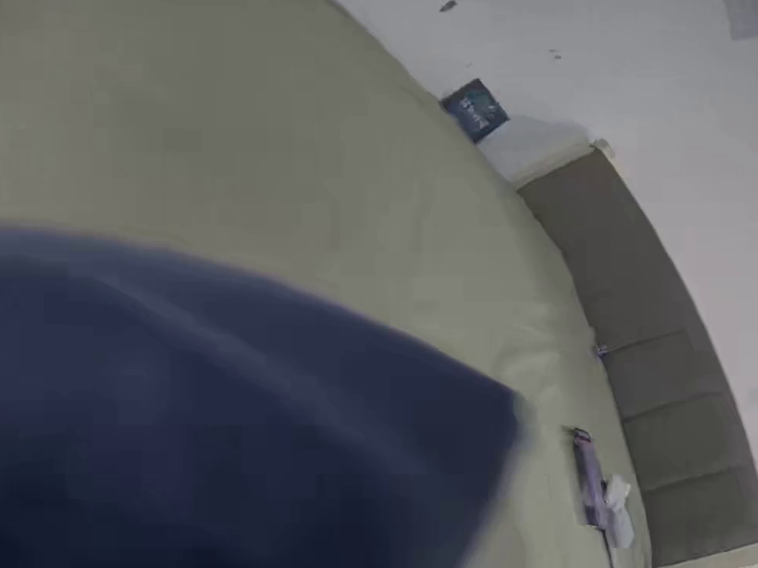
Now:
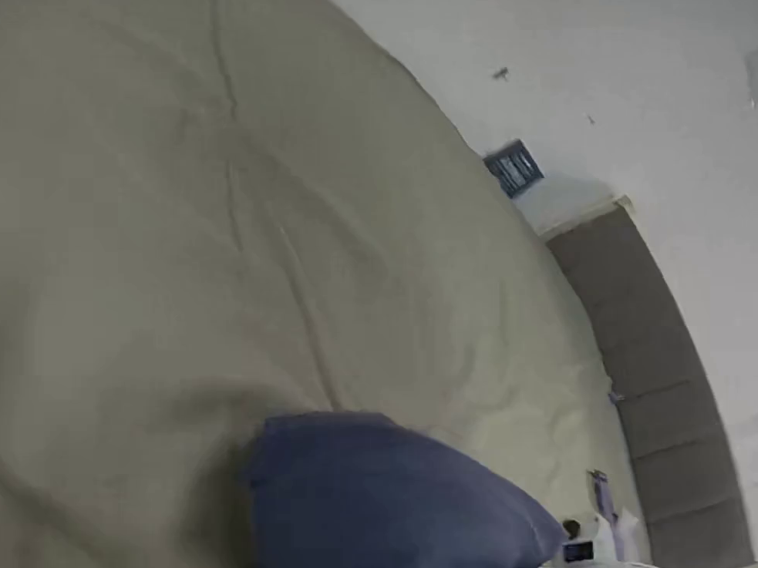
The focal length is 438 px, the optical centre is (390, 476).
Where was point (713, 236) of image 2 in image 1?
[703, 185]
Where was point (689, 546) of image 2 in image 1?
[695, 519]
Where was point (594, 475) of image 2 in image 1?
[572, 432]
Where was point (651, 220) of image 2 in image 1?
[632, 163]
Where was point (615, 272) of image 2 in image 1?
[594, 216]
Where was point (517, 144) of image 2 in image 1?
[477, 84]
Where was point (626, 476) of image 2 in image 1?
[617, 439]
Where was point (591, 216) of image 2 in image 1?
[565, 161]
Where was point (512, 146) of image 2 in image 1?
[471, 86]
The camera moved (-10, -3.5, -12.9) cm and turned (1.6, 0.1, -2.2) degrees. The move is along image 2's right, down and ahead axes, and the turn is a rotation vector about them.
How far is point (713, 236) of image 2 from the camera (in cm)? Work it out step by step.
Match in image 1: (703, 185)
Lens distortion: too large to triangulate
Depth ≈ 128.3 cm
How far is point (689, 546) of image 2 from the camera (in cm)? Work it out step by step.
Match in image 1: (695, 519)
Lens distortion: too large to triangulate
Depth ≈ 89.5 cm
